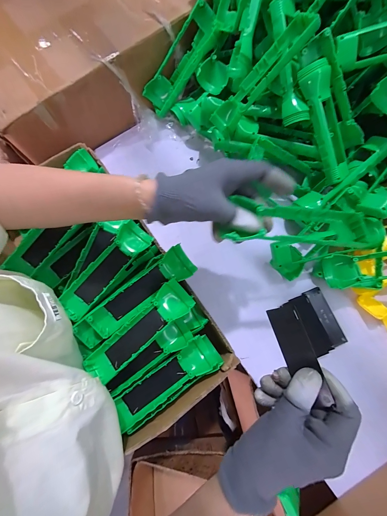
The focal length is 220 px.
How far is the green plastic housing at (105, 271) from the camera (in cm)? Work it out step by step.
Opposite edges: (141, 229), (64, 310)
Actual span: about 16.8 cm
Apparent span = sqrt((141 - 64)^2 + (310 - 229)^2) = 112 px
Depth = focal length * actual span / apparent span = 220 * 16.8 / 112 = 33.0 cm
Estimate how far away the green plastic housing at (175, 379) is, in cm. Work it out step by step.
Opposite edges: (119, 419), (215, 348)
Actual span: about 17.3 cm
Apparent span = sqrt((215 - 119)^2 + (419 - 348)^2) = 119 px
Depth = focal length * actual span / apparent span = 220 * 17.3 / 119 = 32.0 cm
